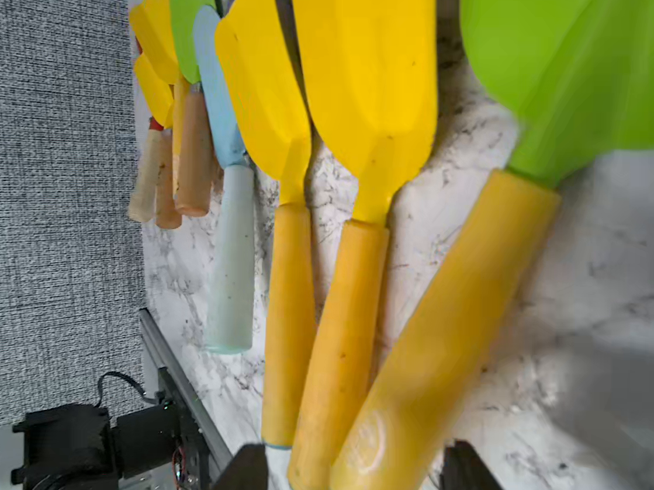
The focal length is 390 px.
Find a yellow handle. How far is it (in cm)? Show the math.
Location: (412, 406)
Edges: (402, 332), (477, 370)
Apparent size = √((477 - 402)² + (370 - 332)²) = 84 px
Physical size ≈ 2.0 cm
Distance from the camera = focal length × physical size / apparent size = 390 × 2.0 / 84 = 9.3 cm
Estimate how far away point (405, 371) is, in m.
0.099
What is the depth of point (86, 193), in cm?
66.4
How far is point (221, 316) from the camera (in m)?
0.222
